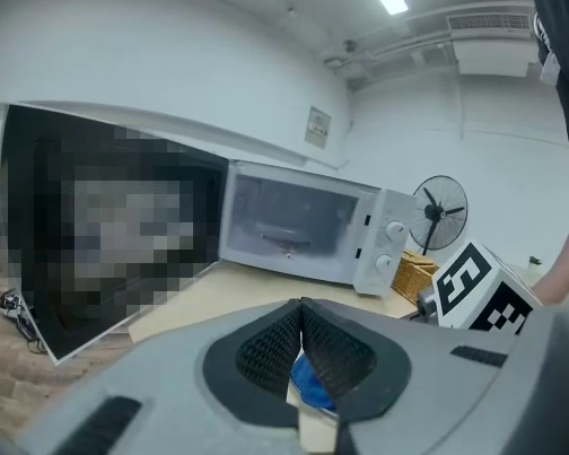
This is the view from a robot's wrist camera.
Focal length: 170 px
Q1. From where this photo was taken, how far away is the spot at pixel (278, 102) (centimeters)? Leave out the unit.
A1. 186.0

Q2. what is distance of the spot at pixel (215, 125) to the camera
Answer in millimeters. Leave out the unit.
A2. 1610

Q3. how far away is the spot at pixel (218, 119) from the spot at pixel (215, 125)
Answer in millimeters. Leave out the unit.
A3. 84

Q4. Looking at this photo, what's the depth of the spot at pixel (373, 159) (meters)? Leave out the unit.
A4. 2.303

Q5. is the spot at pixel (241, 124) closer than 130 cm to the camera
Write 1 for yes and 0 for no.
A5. 0

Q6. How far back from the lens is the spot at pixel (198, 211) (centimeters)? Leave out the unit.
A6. 32.1

